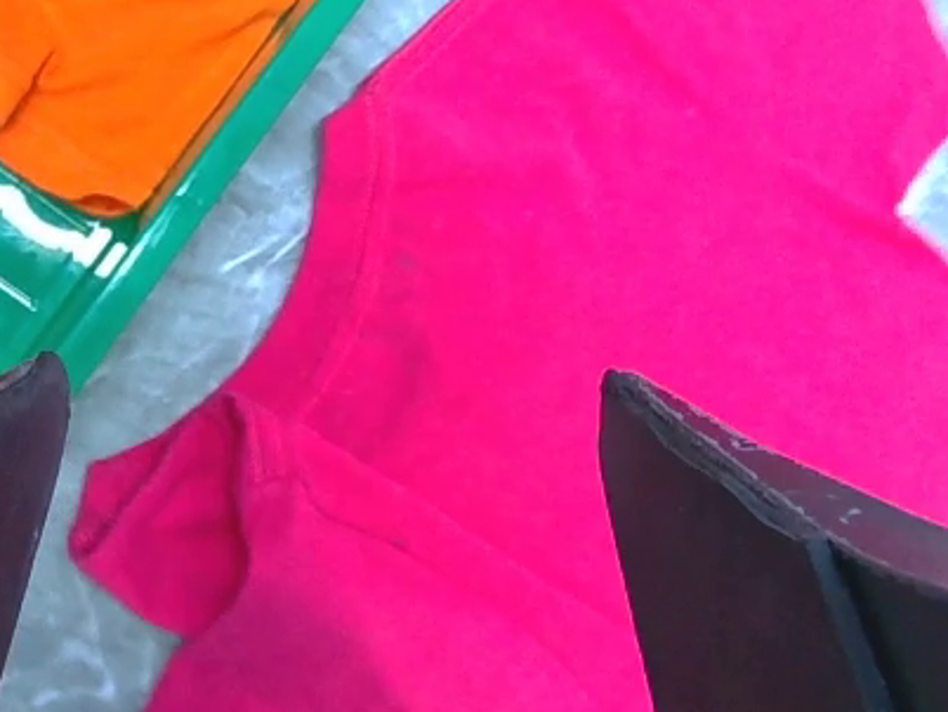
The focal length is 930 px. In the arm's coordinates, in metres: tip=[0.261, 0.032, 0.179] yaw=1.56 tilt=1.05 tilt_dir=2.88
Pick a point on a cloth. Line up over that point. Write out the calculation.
Cloth: pixel (640, 154)
Where the gripper would land: (142, 382)
Offset right in the image ≈ 0.197 m
Offset up in the image ≈ 0.096 m
Image right, in the arm's axes = (cos(yaw), sin(yaw)) = (cos(1.56), sin(1.56)) = (0.011, 1.000)
Image up, in the arm's axes = (-sin(yaw), cos(yaw)) = (-1.000, 0.011)
Move = offset right · image right + offset up · image up = 0.197 · (0.011, 1.000) + 0.096 · (-1.000, 0.011) = (-0.094, 0.198) m
New position = tip + move = (0.261, 0.032) + (-0.094, 0.198) = (0.167, 0.230) m
Length of the move = √((-0.094)² + 0.198²) = 0.219 m
Already lined up (within 0.02 m)? 0.219 ≥ 0.02, so no
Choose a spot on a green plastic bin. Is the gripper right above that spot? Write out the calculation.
Green plastic bin: pixel (22, 277)
Where the gripper would land: (142, 382)
Offset right in the image ≈ -0.039 m
Offset up in the image ≈ 0.032 m
Image right, in the arm's axes = (cos(yaw), sin(yaw)) = (cos(1.56), sin(1.56)) = (0.011, 1.000)
Image up, in the arm's axes = (-sin(yaw), cos(yaw)) = (-1.000, 0.011)
Move = offset right · image right + offset up · image up = -0.039 · (0.011, 1.000) + 0.032 · (-1.000, 0.011) = (-0.032, -0.039) m
New position = tip + move = (0.261, 0.032) + (-0.032, -0.039) = (0.229, -0.007) m
Length of the move = √((-0.032)² + (-0.039)²) = 0.050 m
Lined up (within 0.02 m)? 0.050 ≥ 0.02, so no
